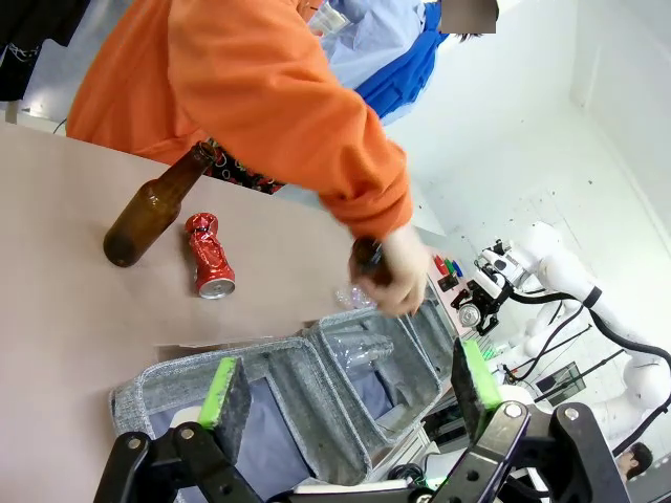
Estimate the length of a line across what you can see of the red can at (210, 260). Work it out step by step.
Actual size: about 12.7 cm
Endpoints: (203, 212), (217, 298)
Size in pixels = sqrt((217 - 203)^2 + (298 - 212)^2) = 87 px
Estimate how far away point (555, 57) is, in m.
2.30
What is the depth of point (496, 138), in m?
3.36
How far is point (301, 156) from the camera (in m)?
0.32
